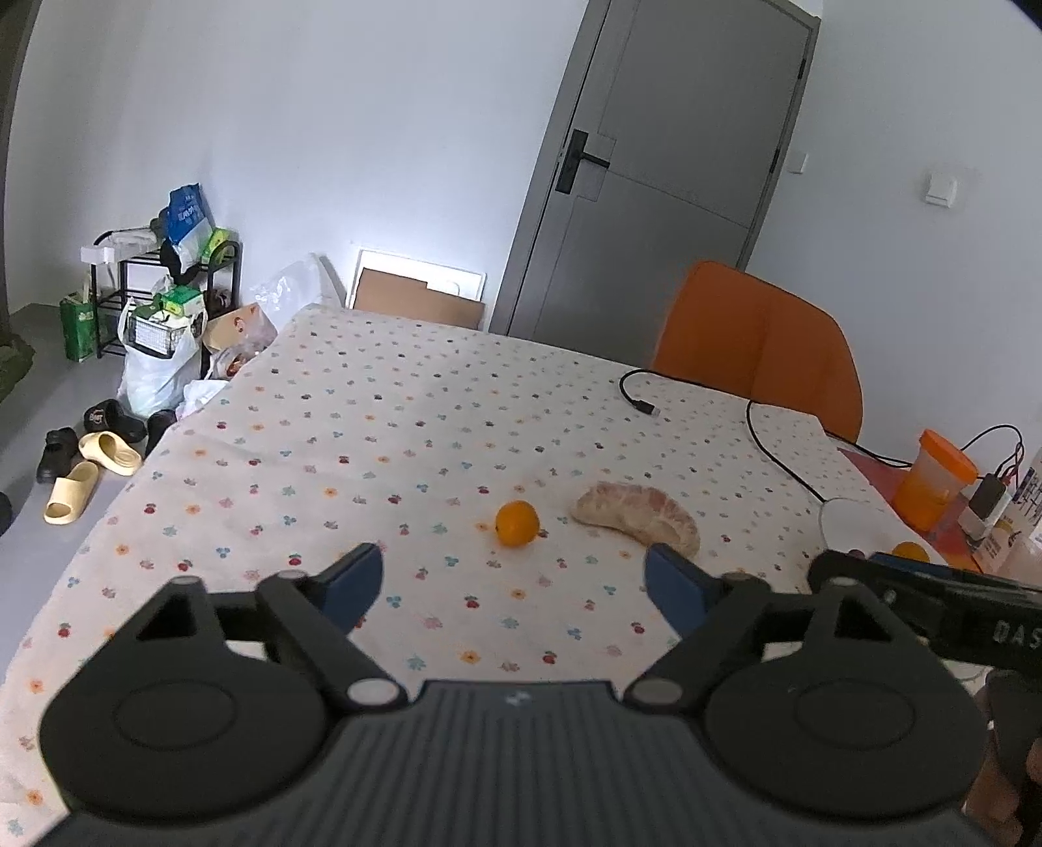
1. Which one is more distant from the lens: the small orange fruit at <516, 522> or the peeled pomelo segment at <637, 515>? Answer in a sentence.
Between the small orange fruit at <516, 522> and the peeled pomelo segment at <637, 515>, the more distant from the lens is the peeled pomelo segment.
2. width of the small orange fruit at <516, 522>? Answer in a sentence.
Measured across, the small orange fruit at <516, 522> comes to 26 mm.
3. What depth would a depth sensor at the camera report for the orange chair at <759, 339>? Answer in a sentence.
Looking through the camera, the orange chair at <759, 339> is about 807 mm away.
